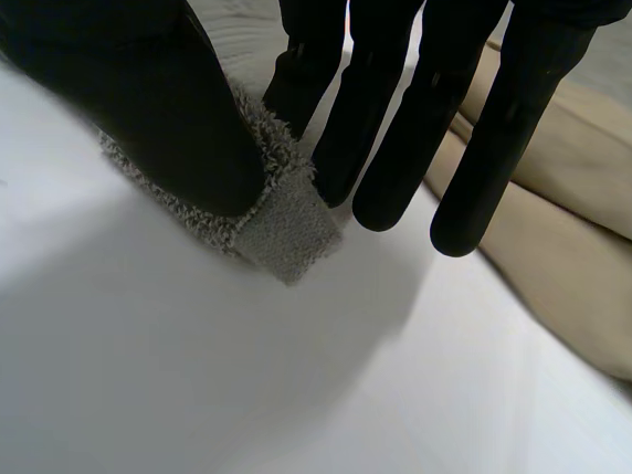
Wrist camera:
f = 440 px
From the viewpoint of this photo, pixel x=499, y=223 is 8.0 inches away.
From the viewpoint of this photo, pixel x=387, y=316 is 5.9 inches away.
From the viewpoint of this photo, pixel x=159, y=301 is 4.4 inches away.
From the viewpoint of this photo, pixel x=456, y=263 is 7.5 inches away.
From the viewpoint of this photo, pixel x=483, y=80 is 7.9 inches away.
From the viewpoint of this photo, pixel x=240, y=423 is 4.0 inches away.
